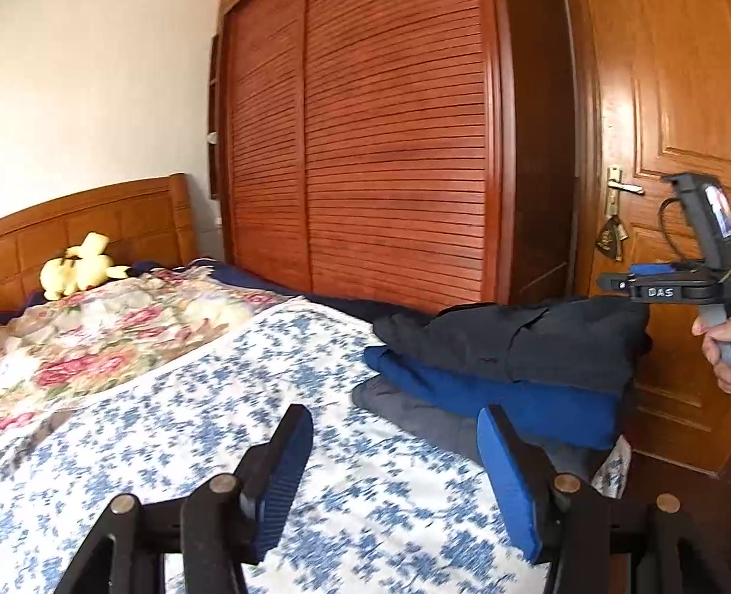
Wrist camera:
<question>Straight-line distance, the spot at x=374, y=36 to the brass handle at pixel x=619, y=186? Use a full sentence.</question>
<answer>The estimated distance from the brass handle at pixel x=619, y=186 to the spot at x=374, y=36 is 33.3 inches.</answer>
<question>Where along the depth axis is the spot at x=188, y=109, counting from the camera? Use a full sentence.</question>
<answer>From where the picture was taken, the spot at x=188, y=109 is about 68.4 inches away.</answer>
